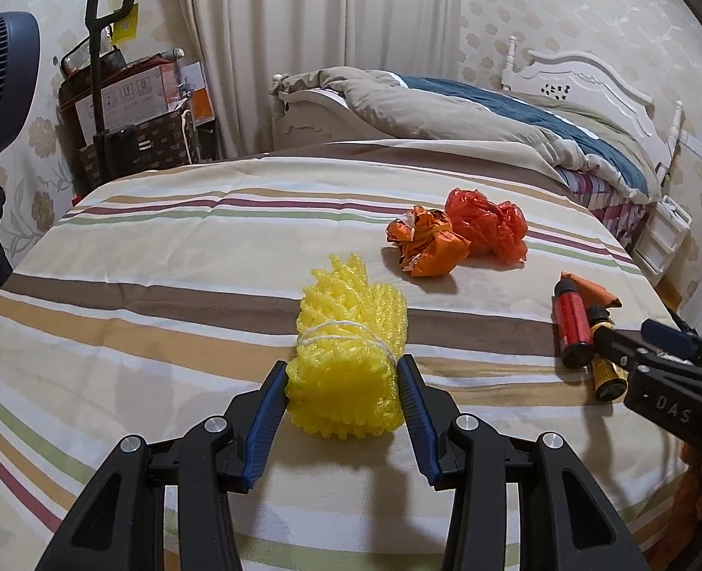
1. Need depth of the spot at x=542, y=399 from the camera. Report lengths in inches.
around 5.4 inches
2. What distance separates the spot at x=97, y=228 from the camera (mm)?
around 244 millimetres
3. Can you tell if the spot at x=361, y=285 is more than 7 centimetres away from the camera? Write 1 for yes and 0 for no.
1
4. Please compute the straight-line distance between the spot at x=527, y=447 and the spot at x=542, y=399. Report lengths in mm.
around 92 millimetres
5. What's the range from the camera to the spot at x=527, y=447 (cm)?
around 6.7 centimetres
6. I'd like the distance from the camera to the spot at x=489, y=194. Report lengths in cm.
around 31.4 centimetres
